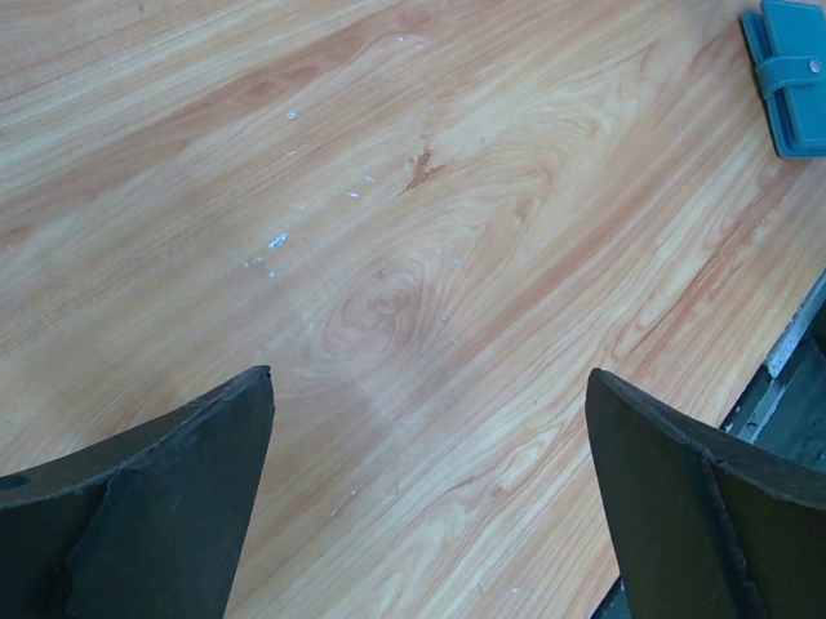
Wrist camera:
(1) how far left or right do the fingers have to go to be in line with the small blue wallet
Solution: From here, 0.239 metres to the right.
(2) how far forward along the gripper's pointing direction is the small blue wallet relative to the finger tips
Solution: The small blue wallet is 0.294 metres ahead.
